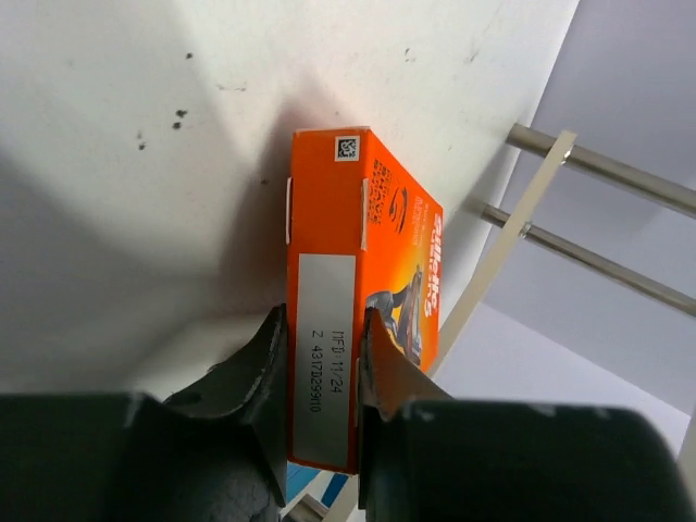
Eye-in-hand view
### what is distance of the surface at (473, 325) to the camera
Depth: 107.0 cm.

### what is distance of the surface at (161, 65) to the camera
Depth: 8.8 cm.

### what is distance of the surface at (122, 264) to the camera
Depth: 10.5 cm.

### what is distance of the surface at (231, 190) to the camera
Depth: 12.6 cm.

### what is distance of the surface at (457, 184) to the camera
Depth: 38.4 cm.

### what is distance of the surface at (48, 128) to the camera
Depth: 7.5 cm.

